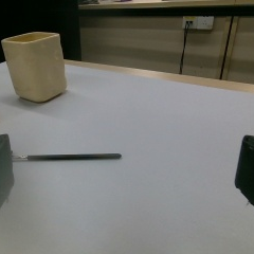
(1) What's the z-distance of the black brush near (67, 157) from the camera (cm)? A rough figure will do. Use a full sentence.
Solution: The black brush near (67, 157) is at a depth of 27 centimeters.
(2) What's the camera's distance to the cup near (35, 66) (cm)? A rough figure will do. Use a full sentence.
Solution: The camera sees the cup near (35, 66) at a depth of 37 centimeters.
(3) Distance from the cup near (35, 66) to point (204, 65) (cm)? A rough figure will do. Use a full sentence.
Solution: As the crow flies, point (204, 65) to the cup near (35, 66) is 132 centimeters.
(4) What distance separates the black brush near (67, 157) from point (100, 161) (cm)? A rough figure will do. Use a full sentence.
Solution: The direct distance between the black brush near (67, 157) and point (100, 161) works out to 4 centimeters.
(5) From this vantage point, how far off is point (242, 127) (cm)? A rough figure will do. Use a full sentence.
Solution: Measured from the camera, point (242, 127) is 33 centimeters away.
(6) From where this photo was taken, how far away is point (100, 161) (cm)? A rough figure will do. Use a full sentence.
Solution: Looking through the camera, point (100, 161) is about 27 centimeters away.
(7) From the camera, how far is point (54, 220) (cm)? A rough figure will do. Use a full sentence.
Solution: By my estimate, point (54, 220) is 20 centimeters from the camera.
